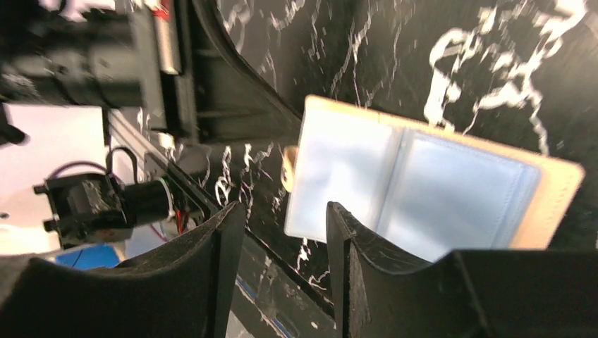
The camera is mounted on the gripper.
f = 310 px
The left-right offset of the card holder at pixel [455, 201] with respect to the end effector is 0.095 metres right.
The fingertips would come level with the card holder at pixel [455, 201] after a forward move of 0.013 metres.
